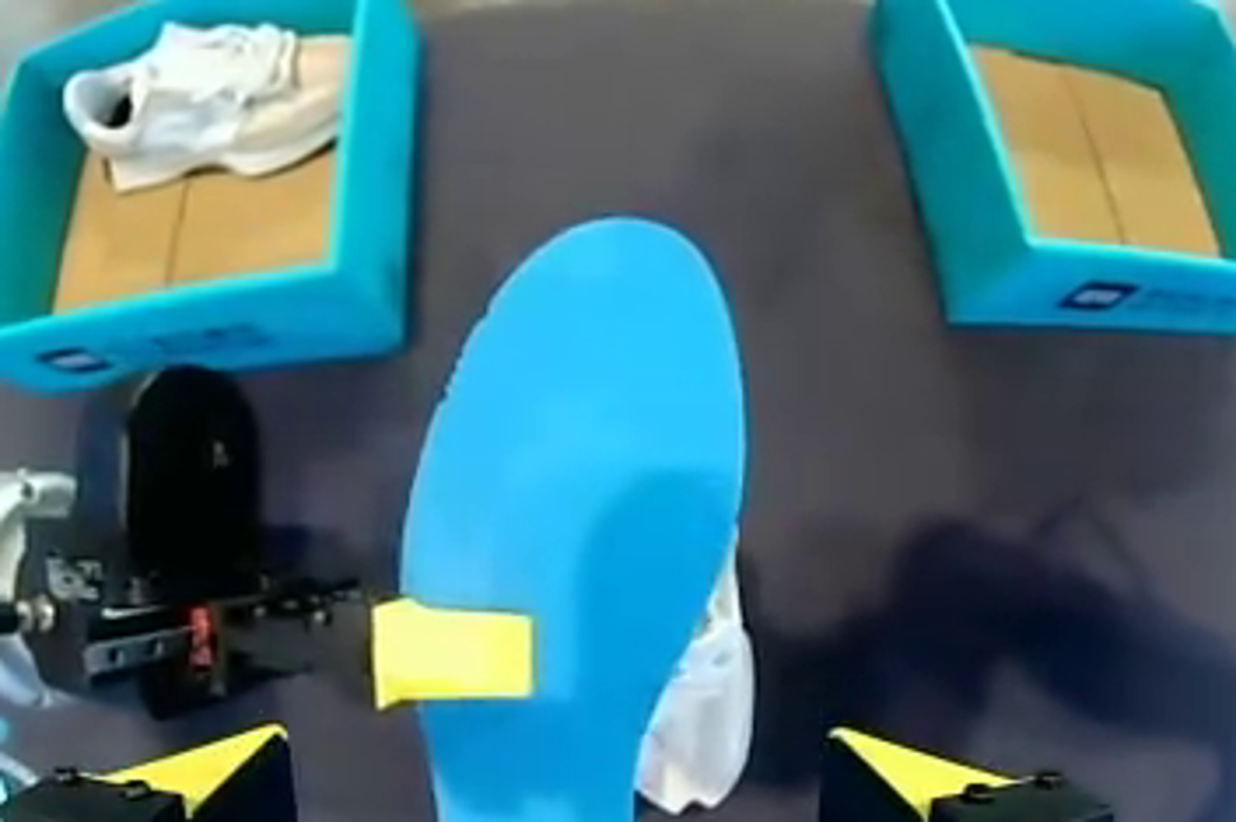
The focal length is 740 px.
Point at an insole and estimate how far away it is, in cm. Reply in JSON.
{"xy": [575, 491], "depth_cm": 19.0}
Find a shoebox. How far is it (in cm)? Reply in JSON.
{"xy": [1108, 176], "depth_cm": 49.8}
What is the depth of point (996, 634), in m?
0.461
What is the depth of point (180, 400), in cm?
20.7
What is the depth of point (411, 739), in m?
0.487
